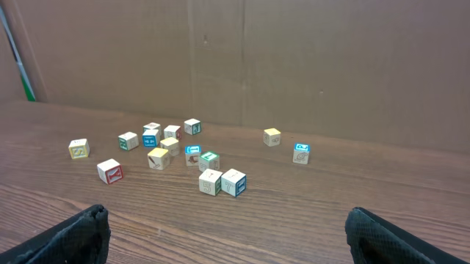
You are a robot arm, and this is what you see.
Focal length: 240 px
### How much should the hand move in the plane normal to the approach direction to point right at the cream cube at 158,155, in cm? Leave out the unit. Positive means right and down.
-14.4, 16.1

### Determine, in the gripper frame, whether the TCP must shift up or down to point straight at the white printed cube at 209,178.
down

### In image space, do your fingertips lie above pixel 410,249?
yes

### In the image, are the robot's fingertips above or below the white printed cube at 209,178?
below

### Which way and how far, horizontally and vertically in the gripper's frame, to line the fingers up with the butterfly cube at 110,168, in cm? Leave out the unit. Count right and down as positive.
-21.7, 16.1

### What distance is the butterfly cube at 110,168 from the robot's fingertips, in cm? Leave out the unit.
38.7

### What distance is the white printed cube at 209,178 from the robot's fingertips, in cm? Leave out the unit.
30.3

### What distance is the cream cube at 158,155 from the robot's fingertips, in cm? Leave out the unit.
38.9

